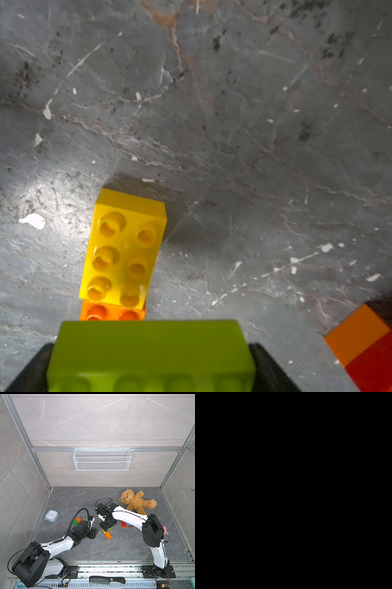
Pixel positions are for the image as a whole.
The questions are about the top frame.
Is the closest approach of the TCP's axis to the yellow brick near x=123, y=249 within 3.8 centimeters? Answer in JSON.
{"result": true}
